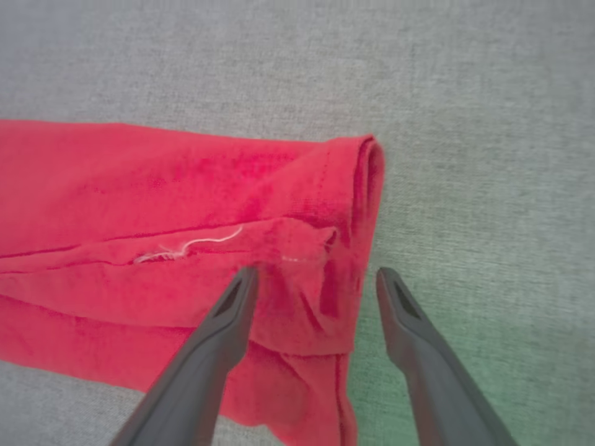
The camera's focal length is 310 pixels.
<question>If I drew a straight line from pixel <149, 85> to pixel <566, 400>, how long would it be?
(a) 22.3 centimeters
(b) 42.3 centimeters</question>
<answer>a</answer>
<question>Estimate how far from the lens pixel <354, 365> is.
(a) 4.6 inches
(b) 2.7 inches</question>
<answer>a</answer>
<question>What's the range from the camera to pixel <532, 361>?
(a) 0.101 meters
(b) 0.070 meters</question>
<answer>a</answer>
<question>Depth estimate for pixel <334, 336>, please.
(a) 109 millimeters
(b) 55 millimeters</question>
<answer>a</answer>
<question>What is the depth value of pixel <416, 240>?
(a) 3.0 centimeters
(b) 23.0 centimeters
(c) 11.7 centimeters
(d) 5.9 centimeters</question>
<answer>c</answer>
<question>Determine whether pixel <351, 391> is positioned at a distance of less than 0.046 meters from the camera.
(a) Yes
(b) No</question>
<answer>b</answer>
